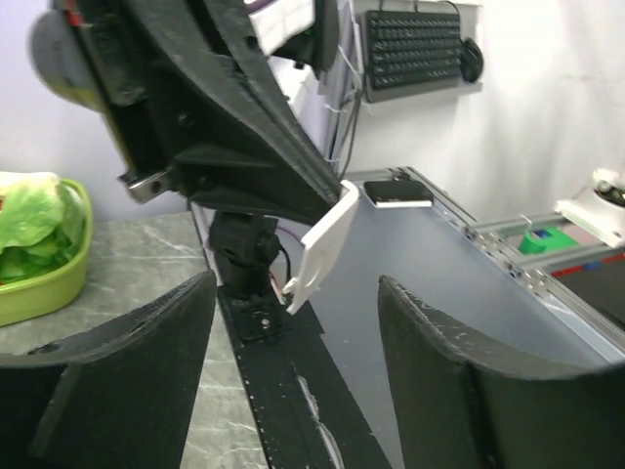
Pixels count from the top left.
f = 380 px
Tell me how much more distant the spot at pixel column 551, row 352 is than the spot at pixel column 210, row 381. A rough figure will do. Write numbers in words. nine centimetres
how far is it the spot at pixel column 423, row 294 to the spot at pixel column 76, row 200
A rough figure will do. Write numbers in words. fifty-five centimetres
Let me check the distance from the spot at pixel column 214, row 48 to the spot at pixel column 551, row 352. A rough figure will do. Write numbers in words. sixty-one centimetres
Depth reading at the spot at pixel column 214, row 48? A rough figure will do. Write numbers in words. fifteen centimetres
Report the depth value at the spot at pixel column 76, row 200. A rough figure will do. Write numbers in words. fifty-five centimetres
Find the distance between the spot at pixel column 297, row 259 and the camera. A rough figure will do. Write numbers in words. sixty-six centimetres
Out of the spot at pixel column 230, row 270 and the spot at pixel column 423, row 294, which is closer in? the spot at pixel column 230, row 270
